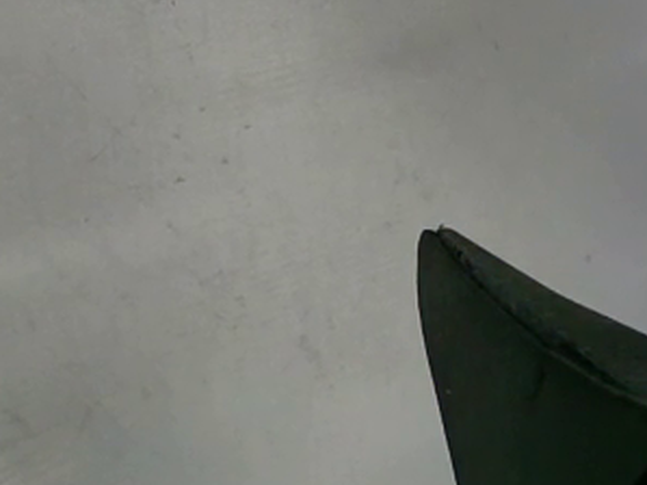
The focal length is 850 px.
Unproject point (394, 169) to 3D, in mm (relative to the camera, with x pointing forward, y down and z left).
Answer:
(432, -37, -35)

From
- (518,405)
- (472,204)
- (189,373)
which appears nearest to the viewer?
(518,405)

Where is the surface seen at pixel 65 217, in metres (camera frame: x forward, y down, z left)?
(0.339, -0.010, 0.105)

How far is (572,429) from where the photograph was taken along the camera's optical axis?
0.304ft

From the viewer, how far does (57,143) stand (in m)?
0.34

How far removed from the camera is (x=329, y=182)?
0.41 m

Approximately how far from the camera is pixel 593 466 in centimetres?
8.8

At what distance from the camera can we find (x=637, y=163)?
0.53 metres

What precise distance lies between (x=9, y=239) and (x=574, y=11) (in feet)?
1.17

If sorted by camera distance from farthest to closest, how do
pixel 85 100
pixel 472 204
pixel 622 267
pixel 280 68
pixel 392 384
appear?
pixel 622 267 > pixel 472 204 > pixel 392 384 > pixel 280 68 > pixel 85 100

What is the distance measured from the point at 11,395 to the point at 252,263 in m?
0.12

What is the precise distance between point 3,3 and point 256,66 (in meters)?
0.12

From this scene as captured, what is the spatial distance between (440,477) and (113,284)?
194 mm

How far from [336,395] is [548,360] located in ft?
1.04

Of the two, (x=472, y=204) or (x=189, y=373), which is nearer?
(x=189, y=373)

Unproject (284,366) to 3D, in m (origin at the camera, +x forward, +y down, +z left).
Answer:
(0.393, 0.055, 0.018)

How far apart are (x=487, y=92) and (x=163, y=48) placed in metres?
0.19

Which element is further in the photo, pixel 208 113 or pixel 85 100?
pixel 208 113

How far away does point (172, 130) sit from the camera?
366 mm

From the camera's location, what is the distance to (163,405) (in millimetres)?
360

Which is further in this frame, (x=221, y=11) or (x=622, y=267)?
(x=622, y=267)

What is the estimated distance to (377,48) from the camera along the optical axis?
430mm

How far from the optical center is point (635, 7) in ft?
1.77
